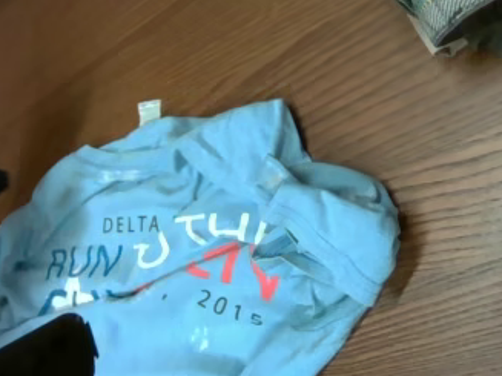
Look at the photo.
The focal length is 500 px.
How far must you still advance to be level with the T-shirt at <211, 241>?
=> 25.5 centimeters
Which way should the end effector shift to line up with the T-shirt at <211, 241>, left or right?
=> left
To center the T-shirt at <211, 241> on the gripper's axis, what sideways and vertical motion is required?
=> left: 7.9 centimeters / down: 14.8 centimeters
